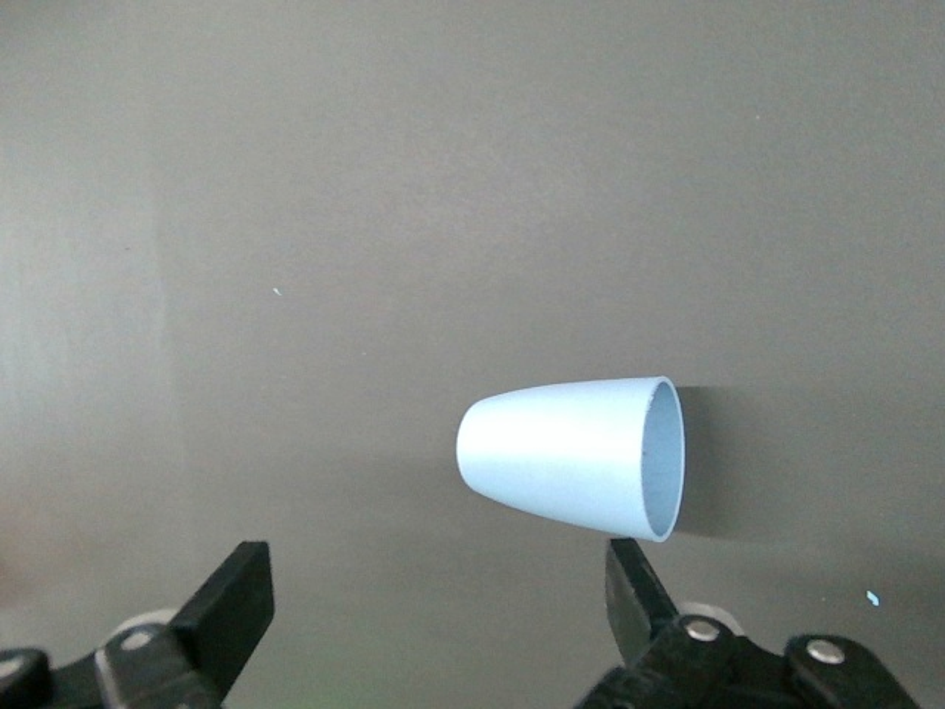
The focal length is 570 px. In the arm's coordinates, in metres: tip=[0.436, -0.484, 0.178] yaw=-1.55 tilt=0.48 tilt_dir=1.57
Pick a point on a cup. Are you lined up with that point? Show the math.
Cup: at (585, 454)
Where the gripper would land: (568, 477)
Gap right in the picture ≈ 0.008 m
Gap up in the picture ≈ 0.012 m
Picture right, in the arm's axes = (cos(yaw), sin(yaw)) = (cos(-1.55), sin(-1.55)) = (0.021, -1.000)
Picture up, in the arm's axes = (-sin(yaw), cos(yaw)) = (1.000, 0.021)
Move = gap right × picture right + gap up × picture up = 0.008 × (0.021, -1.000) + 0.012 × (1.000, 0.021) = (0.012, -0.008) m
Goal = tip + move = (0.436, -0.484) + (0.012, -0.008) = (0.448, -0.492) m
Distance to move = √(0.012² + (-0.008)²) = 0.014 m
Lined up (within 0.02 m)? 0.014 < 0.02, so yes
